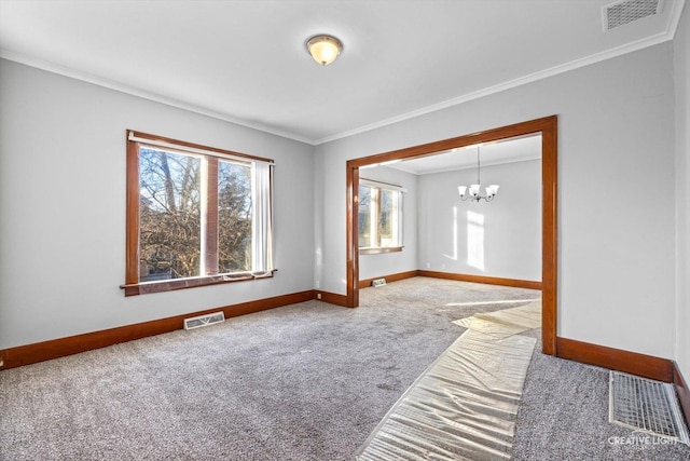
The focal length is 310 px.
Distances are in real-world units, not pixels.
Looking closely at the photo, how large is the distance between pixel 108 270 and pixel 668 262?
5.20 metres

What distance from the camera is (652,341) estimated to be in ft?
8.36

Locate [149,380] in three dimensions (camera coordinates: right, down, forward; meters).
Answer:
(-1.59, 1.22, 2.54)

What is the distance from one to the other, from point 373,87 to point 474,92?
1181mm

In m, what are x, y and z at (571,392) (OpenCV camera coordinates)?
(1.70, 1.21, 2.33)

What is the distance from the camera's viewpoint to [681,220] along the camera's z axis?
2268 millimetres

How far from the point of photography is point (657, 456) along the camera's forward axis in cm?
169

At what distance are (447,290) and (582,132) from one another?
4026mm

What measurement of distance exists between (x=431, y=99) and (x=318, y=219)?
8.80ft

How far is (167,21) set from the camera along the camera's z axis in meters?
2.35

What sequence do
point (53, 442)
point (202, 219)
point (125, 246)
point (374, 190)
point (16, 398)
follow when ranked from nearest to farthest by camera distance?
point (53, 442)
point (16, 398)
point (125, 246)
point (202, 219)
point (374, 190)

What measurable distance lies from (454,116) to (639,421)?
3240mm

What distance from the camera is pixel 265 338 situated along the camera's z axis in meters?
3.54

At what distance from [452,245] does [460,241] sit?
0.81 feet

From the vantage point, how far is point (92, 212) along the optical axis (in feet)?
10.6

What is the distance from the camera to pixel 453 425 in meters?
1.92

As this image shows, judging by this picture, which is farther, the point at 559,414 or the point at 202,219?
the point at 202,219

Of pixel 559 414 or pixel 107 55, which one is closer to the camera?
pixel 559 414

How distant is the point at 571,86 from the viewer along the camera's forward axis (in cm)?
297

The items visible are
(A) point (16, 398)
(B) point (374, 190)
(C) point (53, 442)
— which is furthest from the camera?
(B) point (374, 190)

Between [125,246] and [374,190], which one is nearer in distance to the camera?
[125,246]

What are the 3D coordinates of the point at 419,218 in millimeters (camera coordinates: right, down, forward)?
(2019, -320, 8398)

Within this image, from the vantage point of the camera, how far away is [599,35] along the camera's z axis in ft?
8.34
